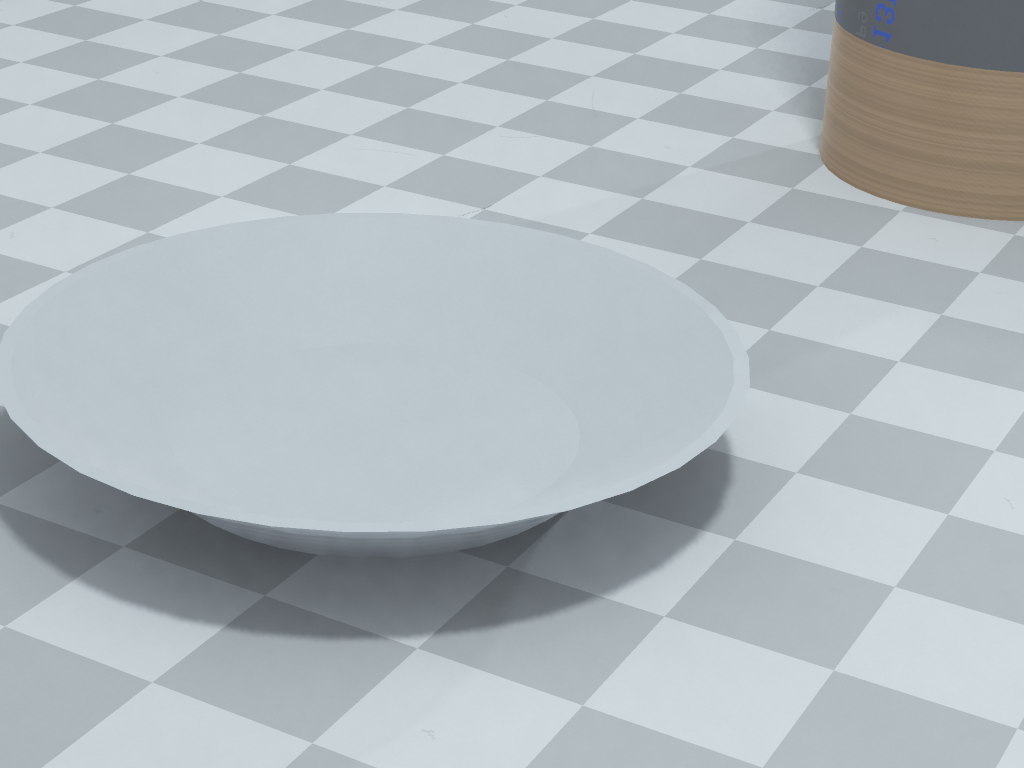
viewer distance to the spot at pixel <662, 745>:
300mm
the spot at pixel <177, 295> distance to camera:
411mm
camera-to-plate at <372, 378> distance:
404mm
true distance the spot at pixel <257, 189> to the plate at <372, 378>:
126mm
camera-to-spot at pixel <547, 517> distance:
351mm
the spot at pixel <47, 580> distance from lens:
336mm
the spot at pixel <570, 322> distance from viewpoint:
413mm
